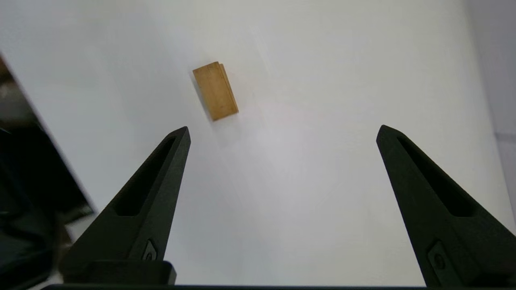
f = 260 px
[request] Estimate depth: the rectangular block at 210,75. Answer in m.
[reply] 0.308 m.
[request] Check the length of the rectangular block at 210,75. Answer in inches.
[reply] 2.5 in.
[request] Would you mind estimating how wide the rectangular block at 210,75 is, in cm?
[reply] 3.5 cm.
